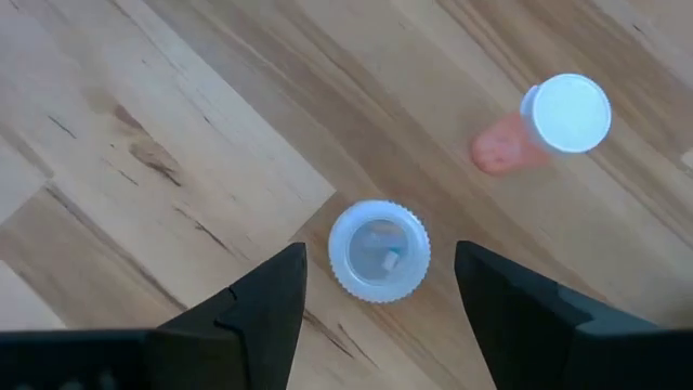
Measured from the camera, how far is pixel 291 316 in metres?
0.09

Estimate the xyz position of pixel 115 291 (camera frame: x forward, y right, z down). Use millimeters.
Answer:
(162, -111, 45)

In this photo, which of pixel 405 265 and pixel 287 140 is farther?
pixel 287 140

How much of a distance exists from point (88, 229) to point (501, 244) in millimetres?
198

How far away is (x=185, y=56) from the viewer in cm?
17.3

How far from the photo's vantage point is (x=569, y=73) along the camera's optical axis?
0.590 feet

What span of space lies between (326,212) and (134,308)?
100 millimetres

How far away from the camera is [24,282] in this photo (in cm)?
16.1

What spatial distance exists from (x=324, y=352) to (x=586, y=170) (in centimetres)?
15.7

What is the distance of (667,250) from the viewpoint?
0.17m

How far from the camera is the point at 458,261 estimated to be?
10.4cm

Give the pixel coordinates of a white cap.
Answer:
(379, 249)

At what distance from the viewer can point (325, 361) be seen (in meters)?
0.16

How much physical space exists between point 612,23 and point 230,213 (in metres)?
0.22

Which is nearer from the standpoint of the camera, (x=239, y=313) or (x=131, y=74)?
(x=239, y=313)

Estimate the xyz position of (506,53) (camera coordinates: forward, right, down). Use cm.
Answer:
(17.9, 7.9, -7.3)

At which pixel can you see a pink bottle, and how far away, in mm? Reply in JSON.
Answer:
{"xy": [551, 120], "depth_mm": 112}

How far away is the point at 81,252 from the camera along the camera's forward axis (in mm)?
163

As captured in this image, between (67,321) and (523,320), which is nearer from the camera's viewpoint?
(523,320)
